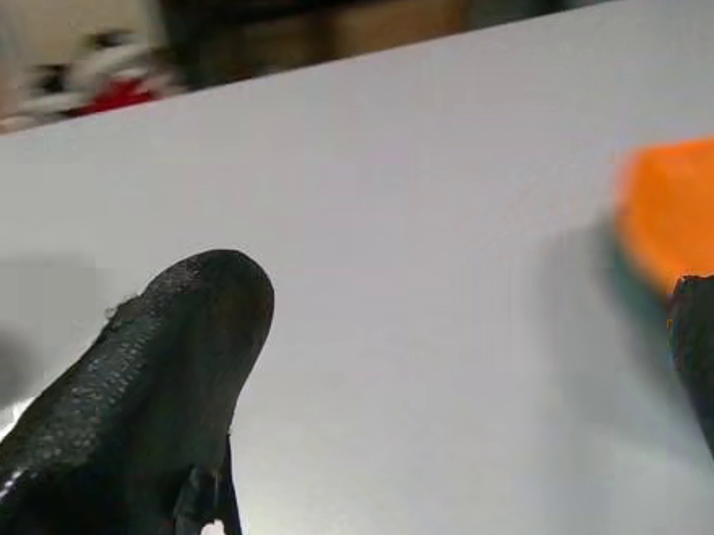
(1) Which is further off, pixel (554, 239) or pixel (604, 310)?
Solution: Pixel (554, 239).
(2) Compared with pixel (565, 406), is pixel (708, 295) closer to the camera? Yes or no?
Solution: Yes.
(3) Work out how far pixel (182, 276) is from pixel (554, 239).
Solution: 12.2 inches.
(4) Give me the range from the camera to pixel (482, 448).
Solution: 10.2 inches.
(5) the camera and pixel (122, 425) less than 4 inches apart? Yes or no?
Solution: Yes.
(6) what depth is pixel (182, 276) at
Solution: 3.4 inches.
